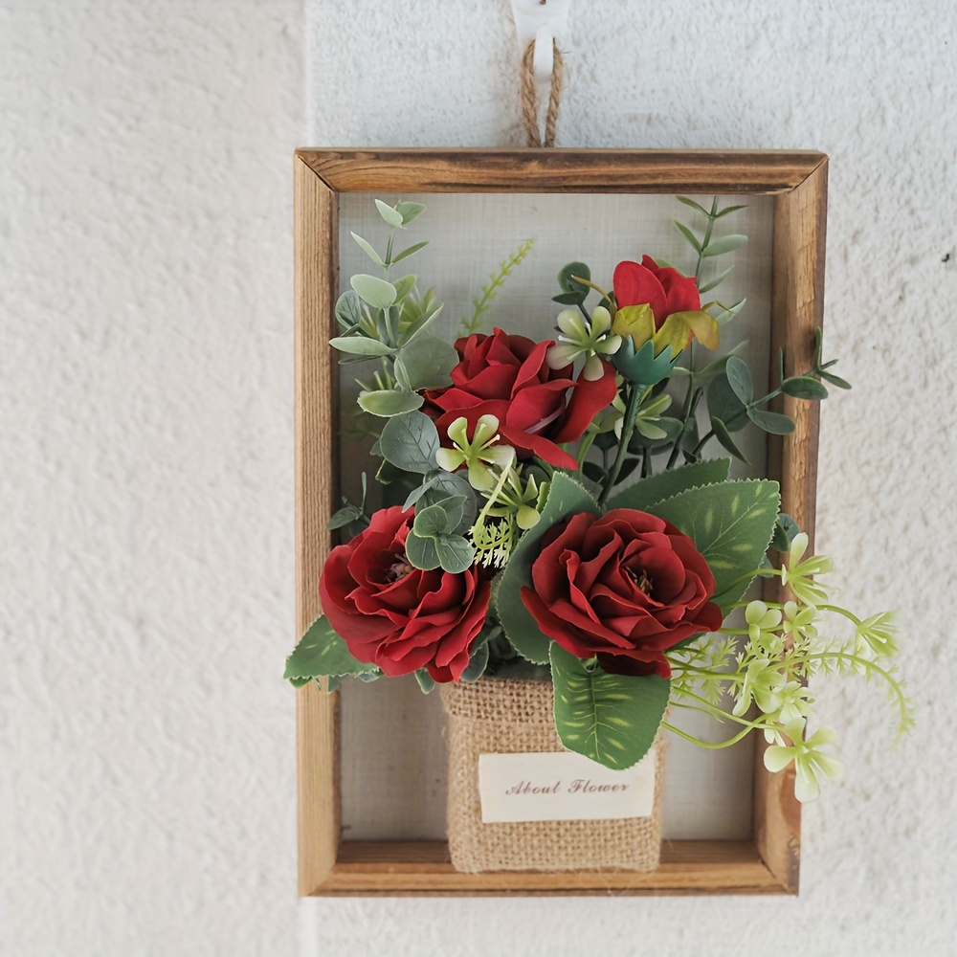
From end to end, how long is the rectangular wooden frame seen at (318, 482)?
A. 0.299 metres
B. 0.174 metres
A
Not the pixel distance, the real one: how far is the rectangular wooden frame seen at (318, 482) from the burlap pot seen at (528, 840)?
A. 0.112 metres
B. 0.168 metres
B
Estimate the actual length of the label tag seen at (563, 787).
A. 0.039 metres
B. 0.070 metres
B
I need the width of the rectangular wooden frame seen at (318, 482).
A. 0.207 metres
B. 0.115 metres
A
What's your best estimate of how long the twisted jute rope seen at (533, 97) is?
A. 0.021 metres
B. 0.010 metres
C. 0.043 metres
C
